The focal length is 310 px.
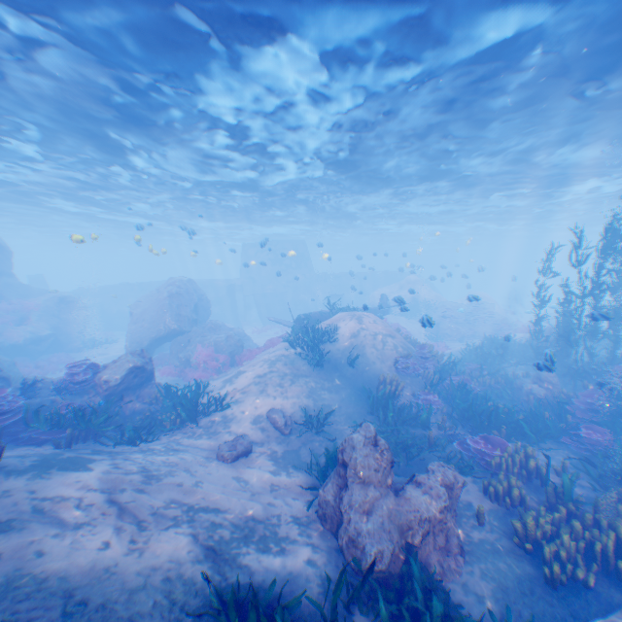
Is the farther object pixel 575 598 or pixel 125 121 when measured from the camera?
pixel 125 121

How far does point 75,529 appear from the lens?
4902mm

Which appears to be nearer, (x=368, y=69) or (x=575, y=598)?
(x=575, y=598)

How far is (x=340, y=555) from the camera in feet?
19.9

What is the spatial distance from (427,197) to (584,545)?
2646 cm

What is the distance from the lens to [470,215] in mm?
35656

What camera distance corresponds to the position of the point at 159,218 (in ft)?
115

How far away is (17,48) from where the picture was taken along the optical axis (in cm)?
945

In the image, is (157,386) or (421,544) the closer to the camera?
(421,544)

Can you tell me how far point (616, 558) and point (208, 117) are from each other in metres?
18.3

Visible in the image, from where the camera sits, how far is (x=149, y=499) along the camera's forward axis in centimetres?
612

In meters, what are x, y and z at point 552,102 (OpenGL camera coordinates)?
(9.91, 8.56, -12.77)

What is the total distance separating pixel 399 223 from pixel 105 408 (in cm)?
3790

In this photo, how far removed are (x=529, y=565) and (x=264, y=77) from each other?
1528cm

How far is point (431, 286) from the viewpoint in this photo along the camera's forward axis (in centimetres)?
4631

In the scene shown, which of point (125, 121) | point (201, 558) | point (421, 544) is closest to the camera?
point (201, 558)

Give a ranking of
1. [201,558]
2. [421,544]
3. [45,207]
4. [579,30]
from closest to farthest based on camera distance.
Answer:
[201,558]
[421,544]
[579,30]
[45,207]

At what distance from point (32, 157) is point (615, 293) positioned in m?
31.2

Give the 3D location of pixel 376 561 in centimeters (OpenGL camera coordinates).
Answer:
(113, -429, -534)

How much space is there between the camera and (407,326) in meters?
29.5

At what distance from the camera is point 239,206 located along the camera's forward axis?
3008 centimetres

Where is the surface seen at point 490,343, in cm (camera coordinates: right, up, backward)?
(1270, -231, -2203)

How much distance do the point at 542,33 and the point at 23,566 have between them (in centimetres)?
1647
